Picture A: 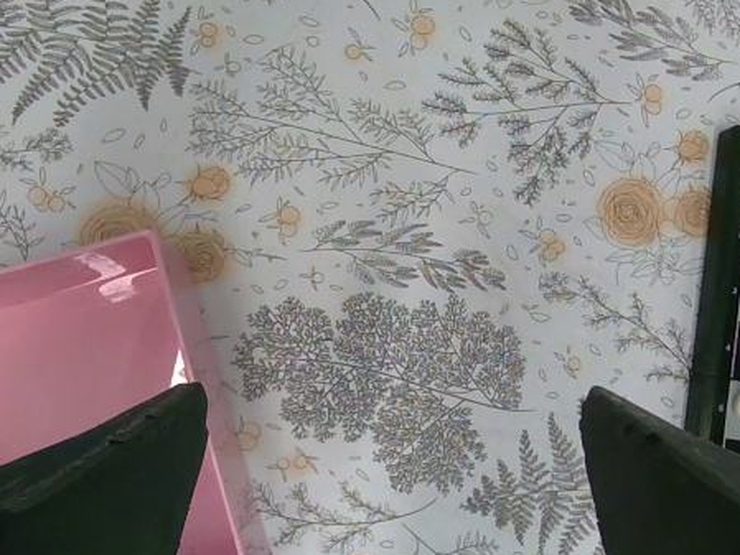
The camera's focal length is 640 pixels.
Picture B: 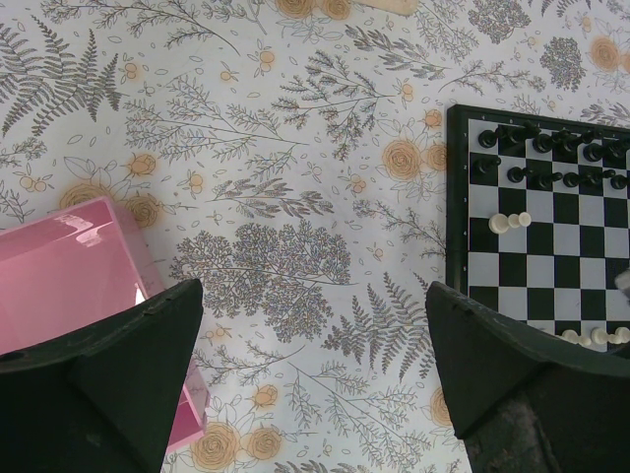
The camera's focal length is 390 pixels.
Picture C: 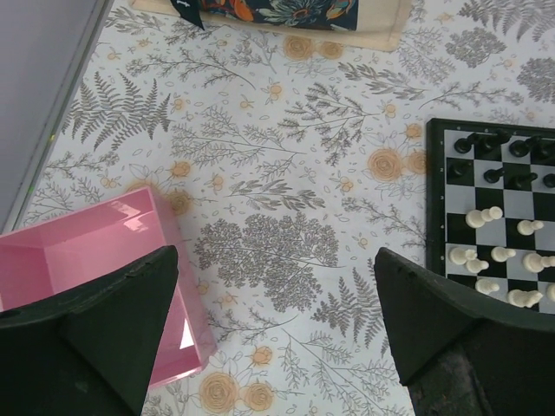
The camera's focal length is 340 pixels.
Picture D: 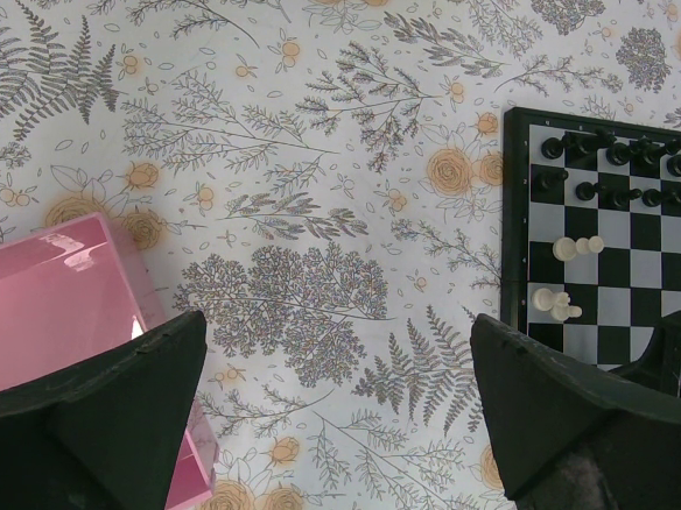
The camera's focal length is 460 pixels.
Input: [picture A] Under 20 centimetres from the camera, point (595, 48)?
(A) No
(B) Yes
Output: A
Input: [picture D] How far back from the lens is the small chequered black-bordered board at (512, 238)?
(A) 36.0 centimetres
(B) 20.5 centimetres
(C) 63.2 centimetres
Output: A
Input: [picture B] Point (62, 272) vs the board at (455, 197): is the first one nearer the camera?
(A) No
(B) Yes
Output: B
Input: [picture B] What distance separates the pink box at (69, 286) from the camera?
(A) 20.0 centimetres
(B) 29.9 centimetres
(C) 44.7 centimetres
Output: B
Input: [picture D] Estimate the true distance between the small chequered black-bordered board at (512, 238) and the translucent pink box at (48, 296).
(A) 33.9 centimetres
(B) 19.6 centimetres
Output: A
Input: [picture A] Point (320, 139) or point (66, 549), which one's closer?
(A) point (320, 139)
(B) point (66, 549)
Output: B
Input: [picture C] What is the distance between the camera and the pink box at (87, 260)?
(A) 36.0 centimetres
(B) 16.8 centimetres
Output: A
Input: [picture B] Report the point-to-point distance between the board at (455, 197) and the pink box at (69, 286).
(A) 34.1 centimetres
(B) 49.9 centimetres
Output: A
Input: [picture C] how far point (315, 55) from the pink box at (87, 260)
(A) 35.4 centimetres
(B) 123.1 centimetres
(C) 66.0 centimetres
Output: A
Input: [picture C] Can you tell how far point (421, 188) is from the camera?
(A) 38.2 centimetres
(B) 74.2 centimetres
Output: A
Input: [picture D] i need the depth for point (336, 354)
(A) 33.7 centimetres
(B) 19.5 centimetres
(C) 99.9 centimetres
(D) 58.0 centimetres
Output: A
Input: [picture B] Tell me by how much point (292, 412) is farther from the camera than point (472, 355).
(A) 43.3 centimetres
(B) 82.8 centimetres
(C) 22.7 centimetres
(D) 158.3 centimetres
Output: C
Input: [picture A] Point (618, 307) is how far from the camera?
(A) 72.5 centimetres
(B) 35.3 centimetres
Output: B
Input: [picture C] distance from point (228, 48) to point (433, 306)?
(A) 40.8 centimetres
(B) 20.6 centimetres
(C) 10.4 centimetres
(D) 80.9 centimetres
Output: A
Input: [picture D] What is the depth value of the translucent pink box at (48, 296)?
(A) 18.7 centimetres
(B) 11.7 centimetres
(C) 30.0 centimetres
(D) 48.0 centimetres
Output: C
